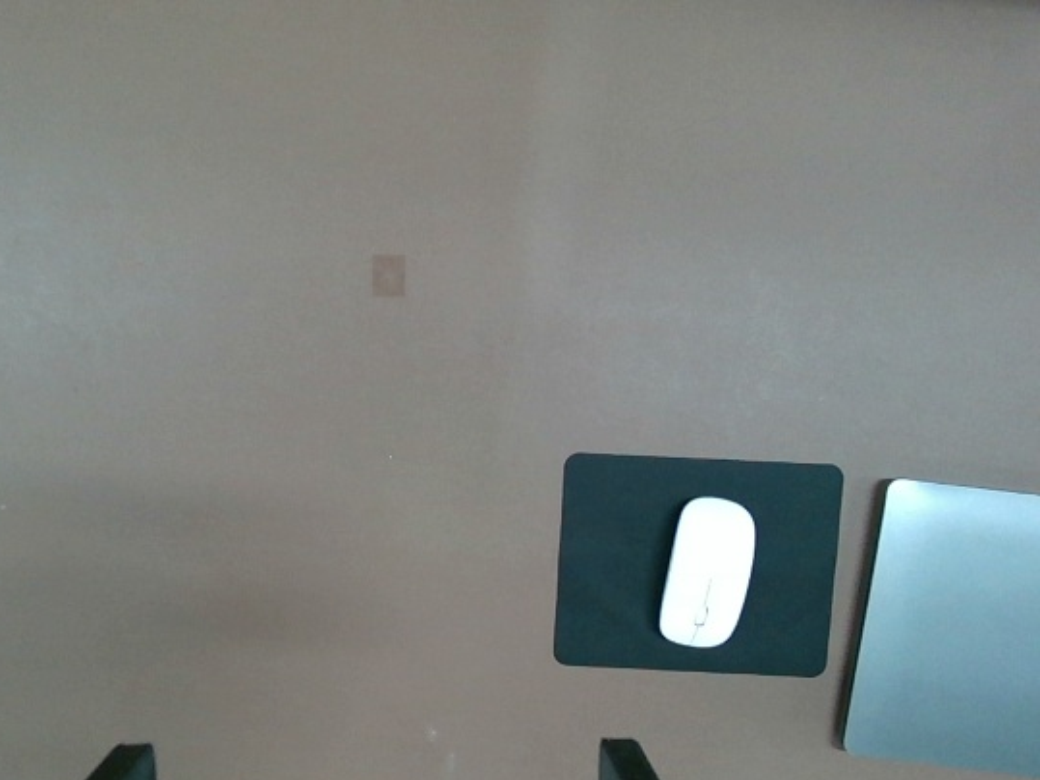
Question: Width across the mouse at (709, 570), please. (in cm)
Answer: It measures about 6.1 centimetres.

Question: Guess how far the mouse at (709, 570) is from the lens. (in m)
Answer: Close to 0.551 metres.

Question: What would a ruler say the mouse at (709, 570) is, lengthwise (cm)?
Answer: About 11.3 centimetres.

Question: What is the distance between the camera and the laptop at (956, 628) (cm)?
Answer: That's 55.7 centimetres.

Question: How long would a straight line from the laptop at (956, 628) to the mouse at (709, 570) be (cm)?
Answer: 19.5 centimetres or so.

